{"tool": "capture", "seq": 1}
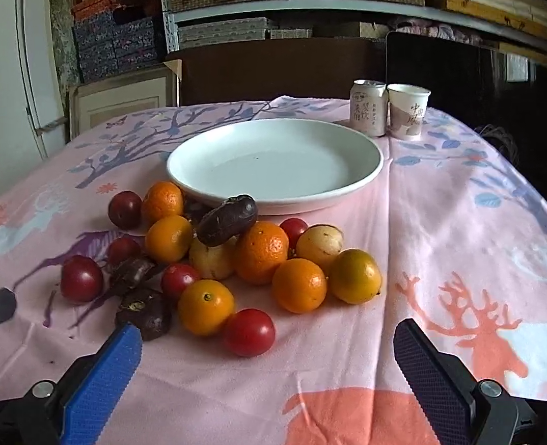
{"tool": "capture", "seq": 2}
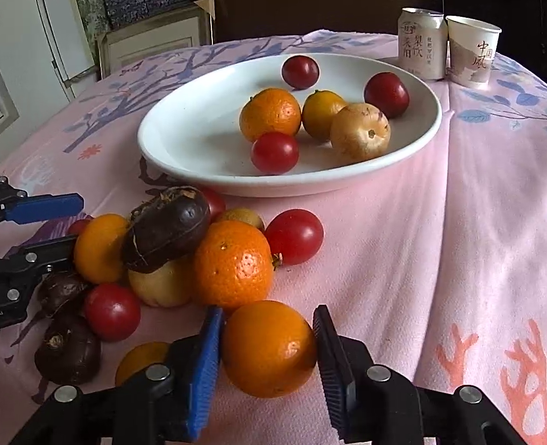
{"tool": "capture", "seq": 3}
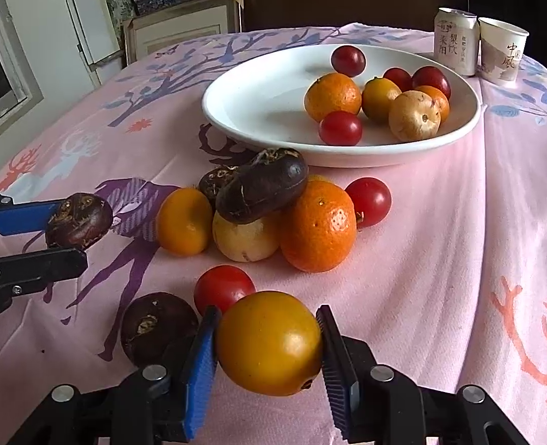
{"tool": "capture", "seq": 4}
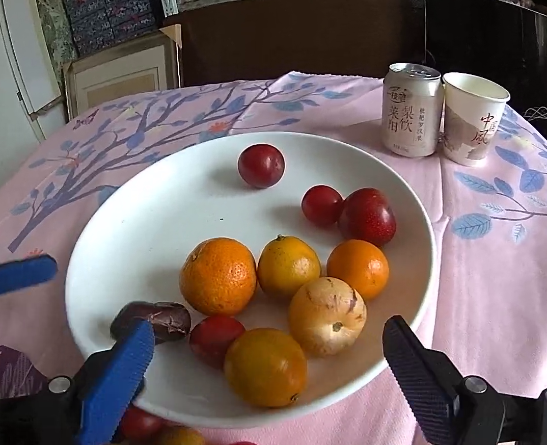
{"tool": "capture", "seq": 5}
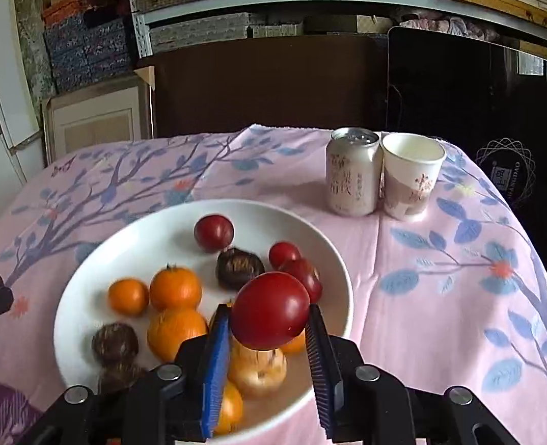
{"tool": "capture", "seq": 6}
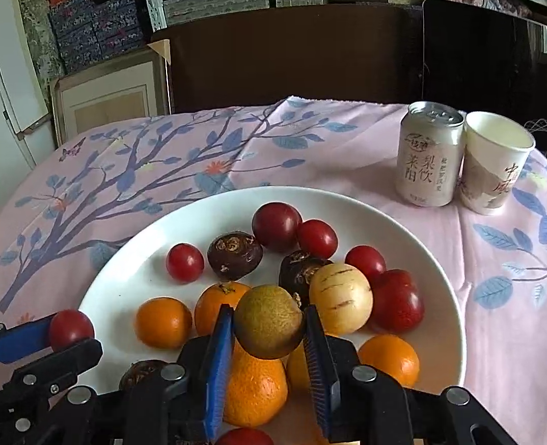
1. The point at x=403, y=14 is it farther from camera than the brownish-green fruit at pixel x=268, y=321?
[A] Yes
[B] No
A
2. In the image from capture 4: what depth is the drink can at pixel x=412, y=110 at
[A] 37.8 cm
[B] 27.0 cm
B
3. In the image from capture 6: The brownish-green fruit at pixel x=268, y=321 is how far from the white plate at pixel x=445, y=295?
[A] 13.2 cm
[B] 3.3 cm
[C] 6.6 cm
A
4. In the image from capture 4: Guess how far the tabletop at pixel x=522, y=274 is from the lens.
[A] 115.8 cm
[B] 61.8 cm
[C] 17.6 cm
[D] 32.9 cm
C
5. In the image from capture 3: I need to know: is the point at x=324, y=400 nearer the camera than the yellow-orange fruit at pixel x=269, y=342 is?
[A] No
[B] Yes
A
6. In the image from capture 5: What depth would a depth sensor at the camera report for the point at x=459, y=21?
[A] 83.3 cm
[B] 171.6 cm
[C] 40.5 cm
A
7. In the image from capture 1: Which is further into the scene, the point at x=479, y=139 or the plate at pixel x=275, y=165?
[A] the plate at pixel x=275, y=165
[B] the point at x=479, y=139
B
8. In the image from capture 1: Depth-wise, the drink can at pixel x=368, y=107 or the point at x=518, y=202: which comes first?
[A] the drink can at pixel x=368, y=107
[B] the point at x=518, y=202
B
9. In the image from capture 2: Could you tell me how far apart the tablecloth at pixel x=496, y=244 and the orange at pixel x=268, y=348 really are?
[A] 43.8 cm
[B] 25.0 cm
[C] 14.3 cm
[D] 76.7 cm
C
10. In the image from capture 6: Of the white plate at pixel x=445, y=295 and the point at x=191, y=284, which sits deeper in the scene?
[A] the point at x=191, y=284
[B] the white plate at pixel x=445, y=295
A
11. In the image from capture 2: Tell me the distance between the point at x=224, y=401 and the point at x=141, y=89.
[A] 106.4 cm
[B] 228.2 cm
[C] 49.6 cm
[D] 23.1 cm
C
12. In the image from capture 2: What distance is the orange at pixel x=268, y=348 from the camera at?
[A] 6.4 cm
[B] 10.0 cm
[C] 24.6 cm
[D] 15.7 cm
B
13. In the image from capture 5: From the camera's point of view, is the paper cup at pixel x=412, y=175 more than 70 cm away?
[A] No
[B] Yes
A
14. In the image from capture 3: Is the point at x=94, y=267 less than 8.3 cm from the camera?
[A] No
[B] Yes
A
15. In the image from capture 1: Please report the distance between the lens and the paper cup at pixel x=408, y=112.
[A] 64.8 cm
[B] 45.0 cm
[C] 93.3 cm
B
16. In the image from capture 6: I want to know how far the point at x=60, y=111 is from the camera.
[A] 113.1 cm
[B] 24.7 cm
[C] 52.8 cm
A
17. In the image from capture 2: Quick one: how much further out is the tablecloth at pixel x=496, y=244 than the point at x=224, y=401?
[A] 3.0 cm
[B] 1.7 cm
A
